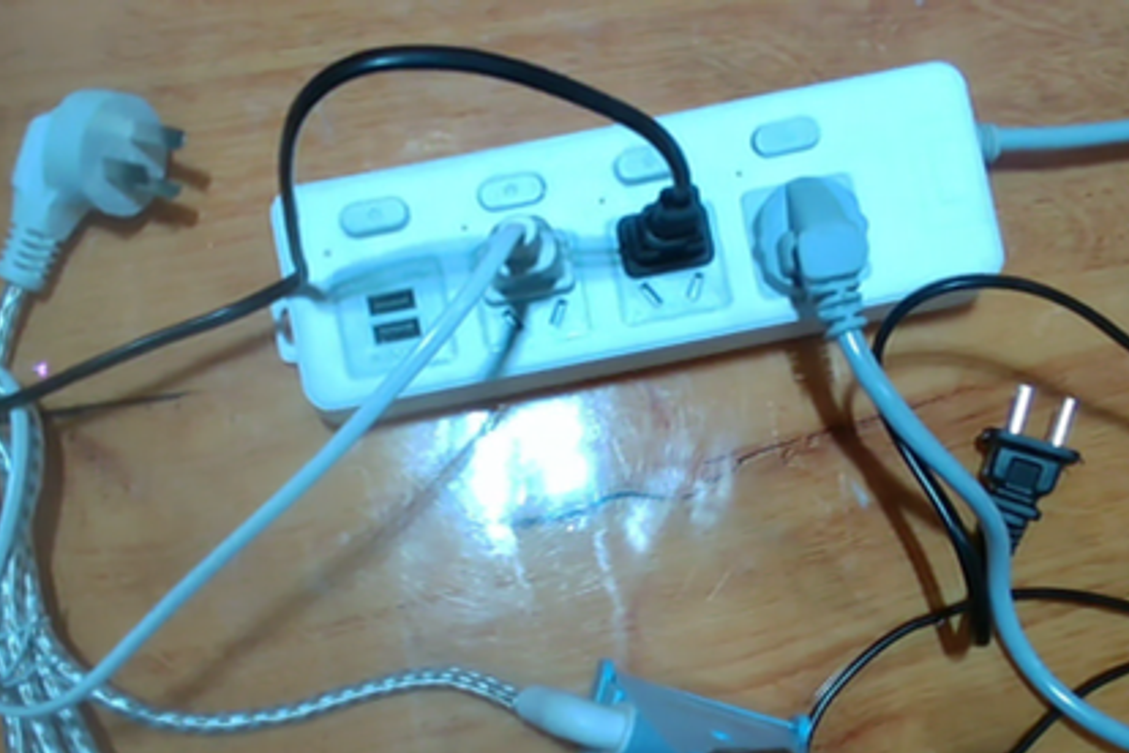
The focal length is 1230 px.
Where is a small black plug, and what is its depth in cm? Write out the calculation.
Location: (1026, 462)
Opposite edges: (983, 433), (1056, 482)
Apparent span = √((1056 − 983)² + (482 − 433)²) = 88 px
Real span ≈ 2.6 cm
Depth = focal length × real span / apparent span = 1230 × 2.6 / 88 = 36.3 cm
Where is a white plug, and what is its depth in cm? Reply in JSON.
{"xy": [99, 145], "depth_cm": 37.4}
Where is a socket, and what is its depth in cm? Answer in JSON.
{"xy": [874, 132], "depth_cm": 37.3}
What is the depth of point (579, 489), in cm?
39.4
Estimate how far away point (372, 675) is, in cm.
38.9
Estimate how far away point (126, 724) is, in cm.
38.8
